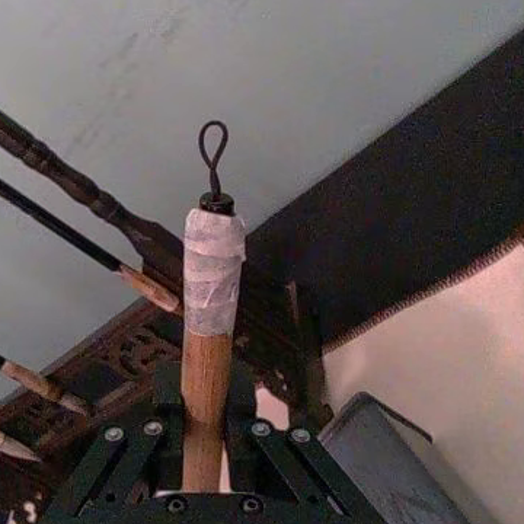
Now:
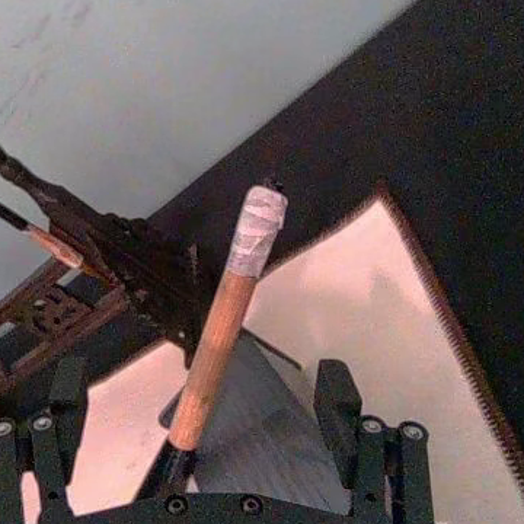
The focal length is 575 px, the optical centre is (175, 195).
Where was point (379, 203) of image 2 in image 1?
[522, 247]
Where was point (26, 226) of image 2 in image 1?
[119, 266]
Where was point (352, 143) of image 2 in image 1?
[479, 172]
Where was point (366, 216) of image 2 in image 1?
[505, 260]
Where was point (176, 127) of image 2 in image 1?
[268, 149]
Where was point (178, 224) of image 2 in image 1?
[269, 254]
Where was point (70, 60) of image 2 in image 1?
[157, 79]
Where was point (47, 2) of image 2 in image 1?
[135, 19]
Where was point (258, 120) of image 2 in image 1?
[358, 141]
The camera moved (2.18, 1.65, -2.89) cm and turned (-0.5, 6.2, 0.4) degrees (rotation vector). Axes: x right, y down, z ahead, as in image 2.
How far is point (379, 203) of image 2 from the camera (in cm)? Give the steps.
In image 1: (522, 247)
Lens distortion: small
Without the rotation = (522, 247) rotated by (0.5, -6.2, -0.4) degrees = (442, 237)
Shift in x = 442 - 379 = 63 px
Pixels from centre = 442 - 175 = 267 px
Depth = (focal length × move right - pixels from centre × move ahead) / shift = (575 × 2.18 - 267 × (-2.89)) / 63 = (1253.5 - (-771.63)) / 63 = 2025.13 / 63 = 32.1 cm
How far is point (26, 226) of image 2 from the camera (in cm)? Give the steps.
In image 1: (119, 266)
Lens distortion: small
Without the rotation = (119, 266) rotated by (0.5, -6.2, -0.4) degrees = (56, 263)
Shift in y = 263 - 226 = 37 px
Pixels from centre = 263 - 195 = 68 px
Depth = (focal length × move down - pixels from centre × move ahead) / shift = (575 × 1.65 - 68 × (-2.89)) / 37 = (948.75 - (-196.52)) / 37 = 1145.27 / 37 = 31.0 cm
